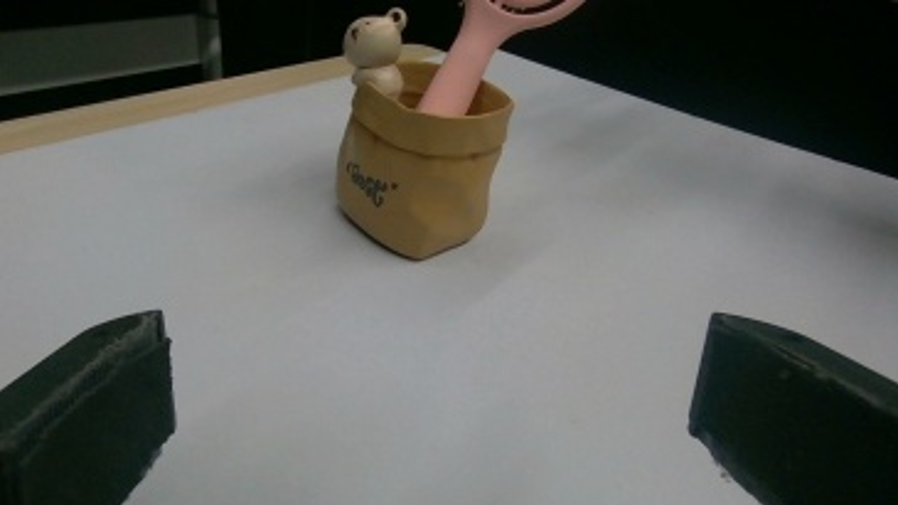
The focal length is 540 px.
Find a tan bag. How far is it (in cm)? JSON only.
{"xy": [417, 158], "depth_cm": 24.2}
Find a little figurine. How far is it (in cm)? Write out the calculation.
Location: (375, 30)
Opposite edges: (345, 50), (399, 53)
Size in pixels = √((399 − 345)² + (53 − 50)²) = 54 px
Physical size ≈ 2.5 cm
Depth = focal length × physical size / size in pixels = 540 × 2.5 / 54 = 25.0 cm
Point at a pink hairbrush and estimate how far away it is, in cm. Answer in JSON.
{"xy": [446, 92], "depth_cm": 26.2}
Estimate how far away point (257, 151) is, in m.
0.354
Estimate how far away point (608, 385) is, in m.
0.229
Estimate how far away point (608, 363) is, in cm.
23.9
